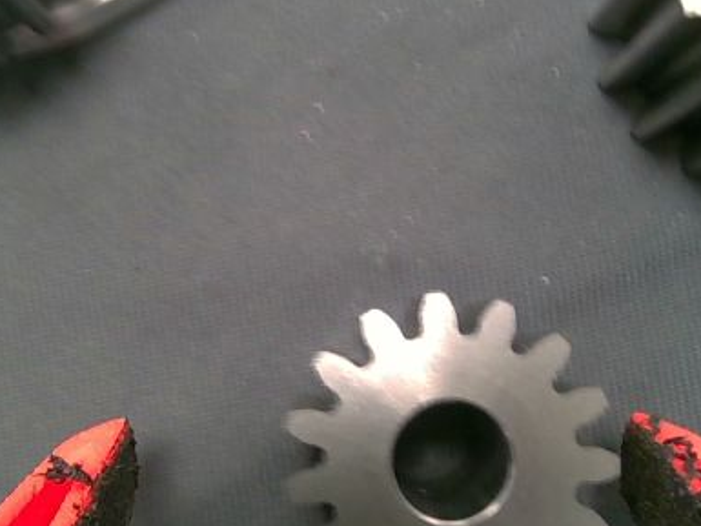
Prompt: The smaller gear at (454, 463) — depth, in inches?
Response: 4.3

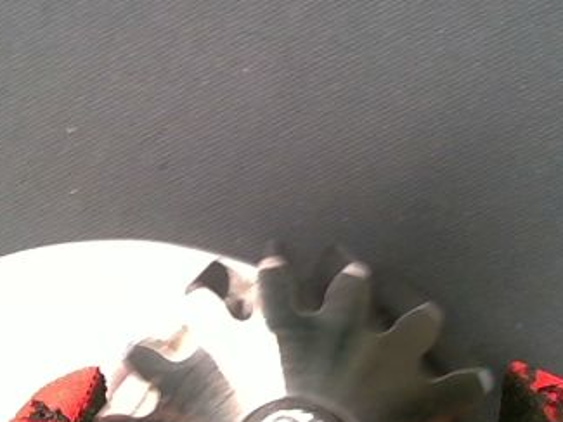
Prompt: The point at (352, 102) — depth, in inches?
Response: 4.7

